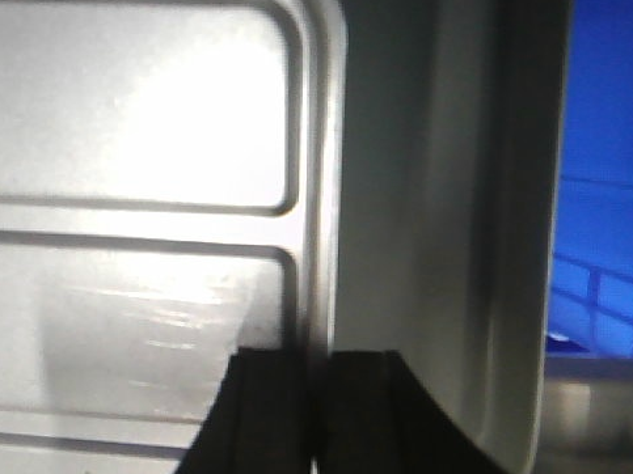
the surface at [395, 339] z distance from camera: 23.3 cm.
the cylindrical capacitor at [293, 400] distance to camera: Not in the image.
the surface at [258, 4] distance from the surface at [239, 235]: 4.2 cm.
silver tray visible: True.
